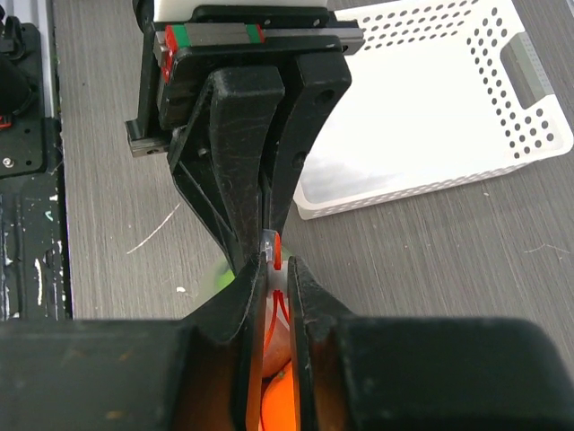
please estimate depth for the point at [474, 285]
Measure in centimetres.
39.9 centimetres.
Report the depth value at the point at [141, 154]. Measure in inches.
7.0 inches.
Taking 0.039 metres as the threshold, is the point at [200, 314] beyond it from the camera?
Yep.
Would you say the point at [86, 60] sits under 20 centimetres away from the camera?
Nope.
